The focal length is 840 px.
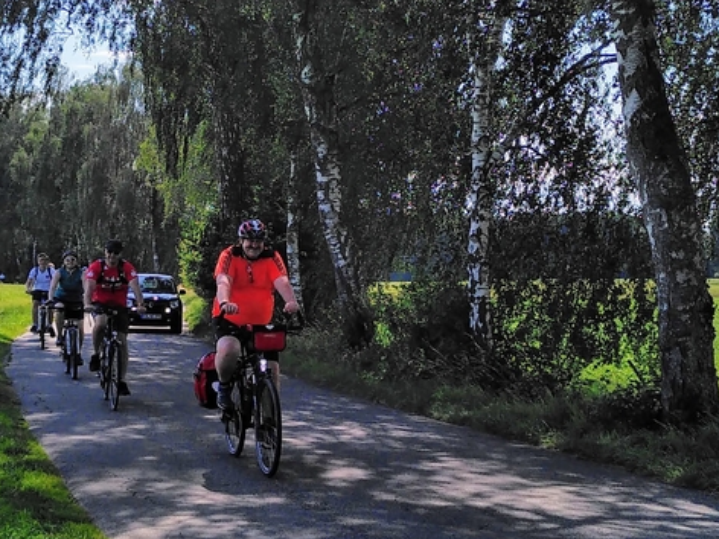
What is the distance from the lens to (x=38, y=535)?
5.05 metres

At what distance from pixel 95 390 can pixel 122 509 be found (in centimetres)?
681

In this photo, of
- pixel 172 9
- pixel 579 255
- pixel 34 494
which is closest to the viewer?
pixel 34 494

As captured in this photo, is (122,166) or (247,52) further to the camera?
(122,166)

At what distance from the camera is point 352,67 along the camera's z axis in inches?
675

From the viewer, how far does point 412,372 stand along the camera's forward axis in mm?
12519

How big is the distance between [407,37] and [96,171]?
39.9 meters

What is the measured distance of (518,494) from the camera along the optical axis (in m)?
6.32

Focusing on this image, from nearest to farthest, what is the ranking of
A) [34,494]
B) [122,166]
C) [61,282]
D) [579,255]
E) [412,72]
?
[34,494] < [579,255] < [412,72] < [61,282] < [122,166]

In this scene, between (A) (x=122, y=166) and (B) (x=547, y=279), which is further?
(A) (x=122, y=166)

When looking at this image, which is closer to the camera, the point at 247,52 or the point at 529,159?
the point at 529,159

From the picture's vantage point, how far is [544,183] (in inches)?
421

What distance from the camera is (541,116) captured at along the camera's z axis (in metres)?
10.6

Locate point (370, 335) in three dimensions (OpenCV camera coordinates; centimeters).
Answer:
(20, 118, 1499)

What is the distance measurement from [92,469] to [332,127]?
9612mm

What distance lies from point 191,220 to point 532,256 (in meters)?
27.0

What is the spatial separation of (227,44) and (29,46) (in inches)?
177

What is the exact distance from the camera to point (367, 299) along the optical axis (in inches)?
623

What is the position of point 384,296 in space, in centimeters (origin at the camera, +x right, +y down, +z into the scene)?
(47, 49, 1559)

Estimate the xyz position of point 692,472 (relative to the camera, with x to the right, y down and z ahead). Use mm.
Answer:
(2646, 1617, 6709)

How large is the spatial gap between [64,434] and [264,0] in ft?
45.9

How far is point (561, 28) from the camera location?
34.5 feet

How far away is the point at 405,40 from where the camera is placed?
1171 centimetres
